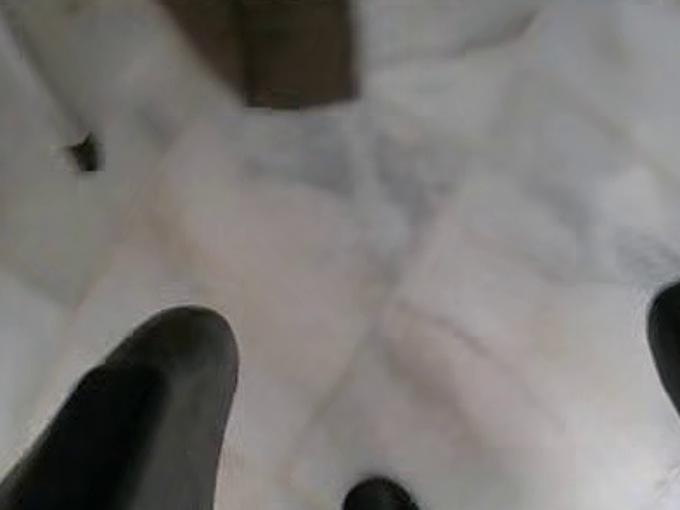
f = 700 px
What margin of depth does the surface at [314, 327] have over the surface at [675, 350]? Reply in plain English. 22in behind.
